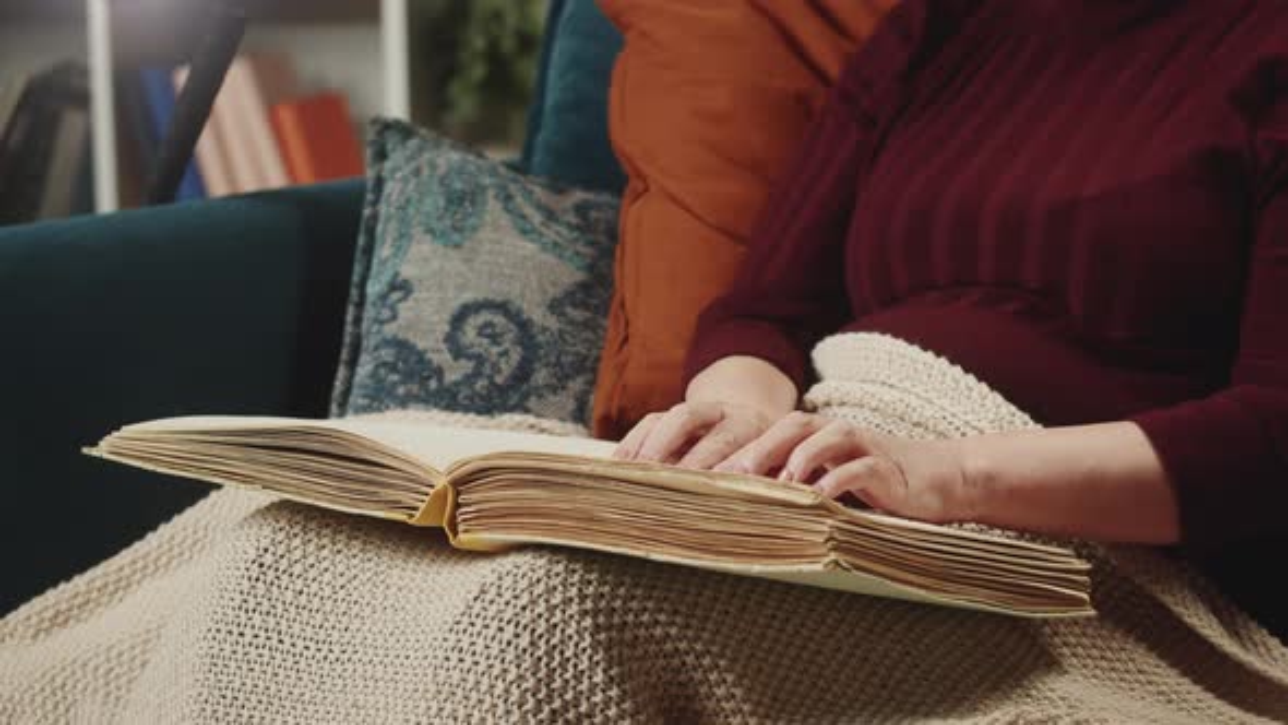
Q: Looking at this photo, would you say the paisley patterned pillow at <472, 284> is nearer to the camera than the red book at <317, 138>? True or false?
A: True
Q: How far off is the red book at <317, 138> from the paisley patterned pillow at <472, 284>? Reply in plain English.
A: 1.13 m or so.
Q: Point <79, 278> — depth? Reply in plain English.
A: It's about 1.48 m away.
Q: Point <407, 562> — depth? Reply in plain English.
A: About 1.11 m from the camera.
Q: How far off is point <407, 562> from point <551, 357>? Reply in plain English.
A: About 0.48 m, straight-line.
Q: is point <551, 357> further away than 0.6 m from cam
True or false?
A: True
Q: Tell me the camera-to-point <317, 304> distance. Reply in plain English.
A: It's 1.70 m away.
